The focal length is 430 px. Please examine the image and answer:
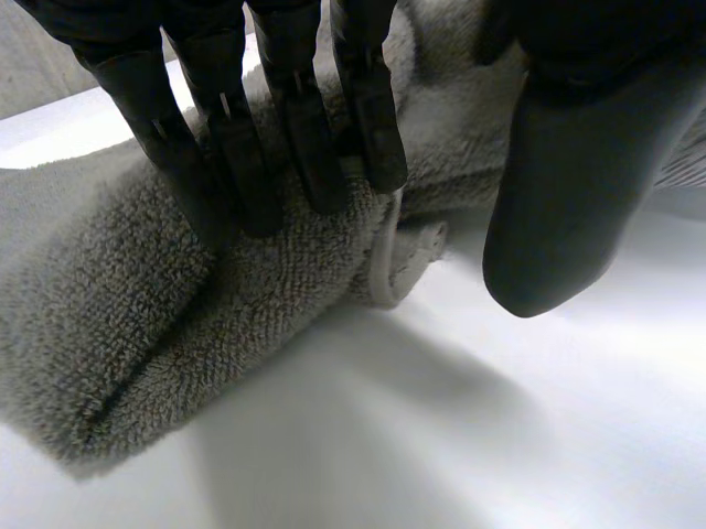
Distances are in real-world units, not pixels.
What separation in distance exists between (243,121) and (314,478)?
0.102m

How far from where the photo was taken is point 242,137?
10.7 cm

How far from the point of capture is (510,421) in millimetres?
132

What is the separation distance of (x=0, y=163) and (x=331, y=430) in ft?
1.461

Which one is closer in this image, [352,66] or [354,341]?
[352,66]

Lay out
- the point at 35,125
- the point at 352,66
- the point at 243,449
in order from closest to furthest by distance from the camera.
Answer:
the point at 352,66
the point at 243,449
the point at 35,125

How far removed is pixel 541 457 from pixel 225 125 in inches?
4.92

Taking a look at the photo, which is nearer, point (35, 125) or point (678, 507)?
point (678, 507)

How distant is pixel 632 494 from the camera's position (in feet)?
0.376

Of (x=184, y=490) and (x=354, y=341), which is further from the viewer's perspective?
(x=354, y=341)

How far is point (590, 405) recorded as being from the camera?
0.132 meters

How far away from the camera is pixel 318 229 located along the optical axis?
0.139m

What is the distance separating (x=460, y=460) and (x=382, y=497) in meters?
0.025

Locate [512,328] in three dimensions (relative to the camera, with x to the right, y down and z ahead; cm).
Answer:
(5.7, 2.2, 15.6)

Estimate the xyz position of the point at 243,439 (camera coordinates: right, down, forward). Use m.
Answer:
(-0.036, 0.055, 0.139)

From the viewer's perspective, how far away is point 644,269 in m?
0.167

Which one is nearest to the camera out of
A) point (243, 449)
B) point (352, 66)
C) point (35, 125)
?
point (352, 66)

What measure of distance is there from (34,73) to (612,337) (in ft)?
2.262

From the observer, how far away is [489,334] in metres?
0.155

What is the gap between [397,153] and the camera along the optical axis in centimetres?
12.3

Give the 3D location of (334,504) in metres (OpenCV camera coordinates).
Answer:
(-0.005, 0.067, 0.122)

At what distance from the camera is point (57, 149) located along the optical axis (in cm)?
40.7

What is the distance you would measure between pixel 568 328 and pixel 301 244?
0.324ft
